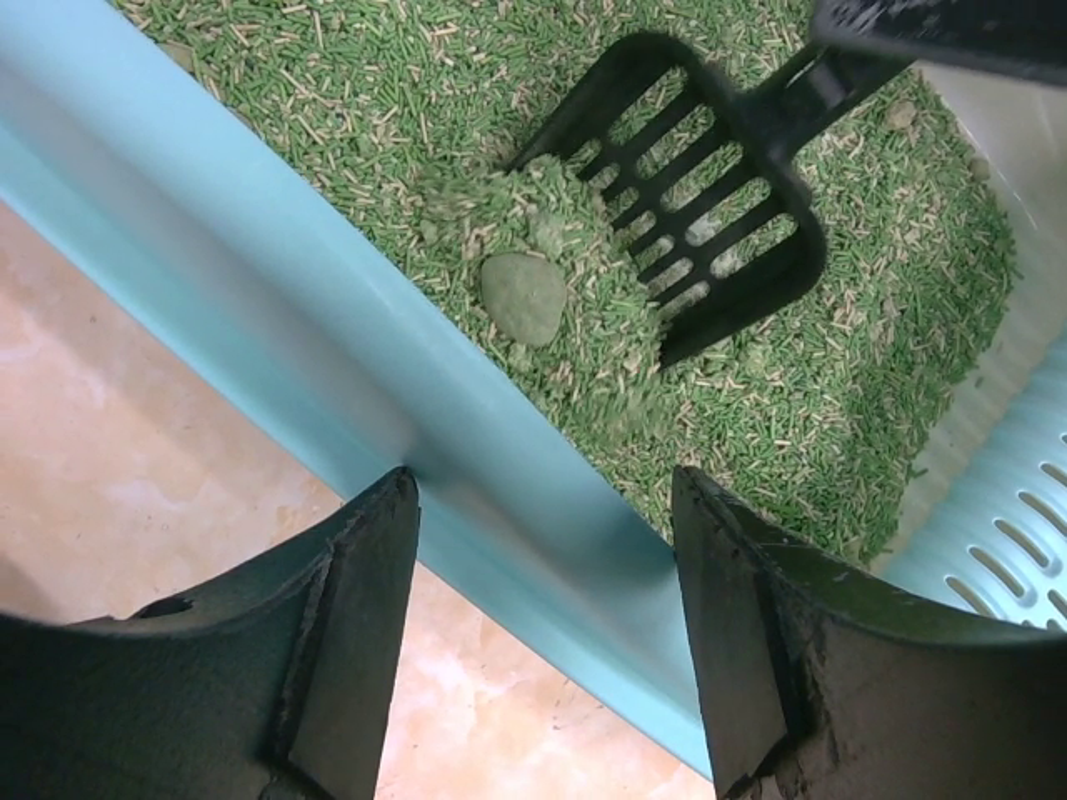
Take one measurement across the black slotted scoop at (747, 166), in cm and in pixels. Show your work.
True size ≈ 9.3 cm
Edge pixels: (645, 32), (824, 267)
Apparent size = √((824 − 645)² + (267 − 32)²) = 295 px
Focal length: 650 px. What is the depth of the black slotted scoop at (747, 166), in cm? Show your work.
Distance = focal length × true size ÷ apparent size = 650 × 9.3 ÷ 295 = 20.5 cm
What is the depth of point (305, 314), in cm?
10.7
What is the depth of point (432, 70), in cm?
23.9
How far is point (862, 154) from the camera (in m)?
0.296
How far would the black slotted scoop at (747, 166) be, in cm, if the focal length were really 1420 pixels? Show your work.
Distance = focal length × true size ÷ apparent size = 1420 × 9.3 ÷ 295 = 44.8 cm
